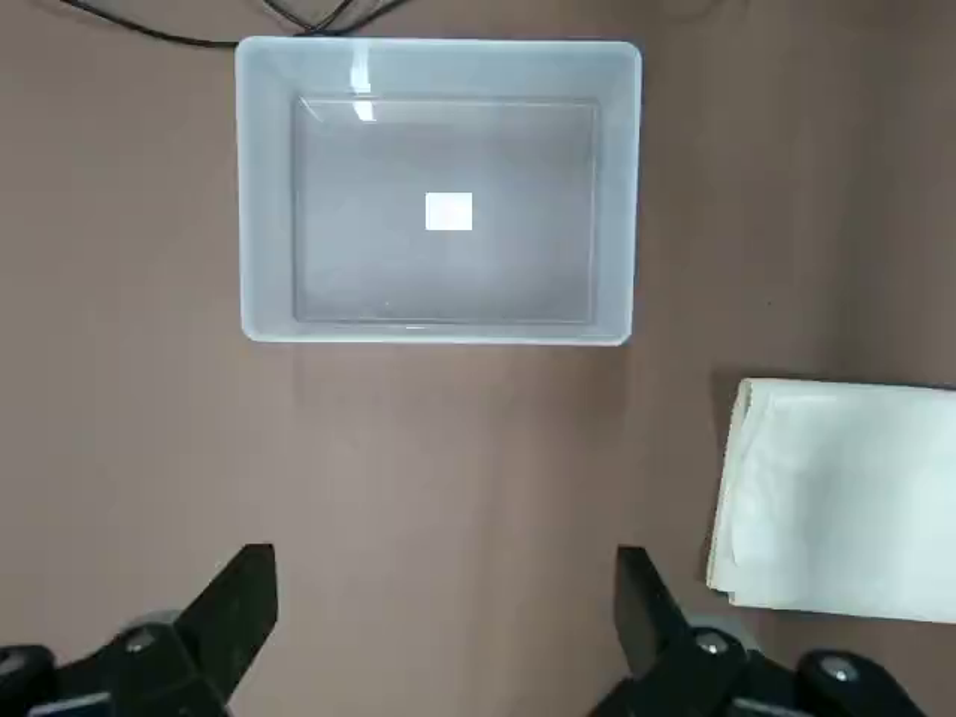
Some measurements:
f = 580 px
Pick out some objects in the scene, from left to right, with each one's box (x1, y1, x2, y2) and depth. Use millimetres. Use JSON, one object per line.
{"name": "clear plastic bin", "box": [236, 37, 641, 345], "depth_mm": 566}
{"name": "folded white cloth", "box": [708, 379, 956, 623], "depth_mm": 581}

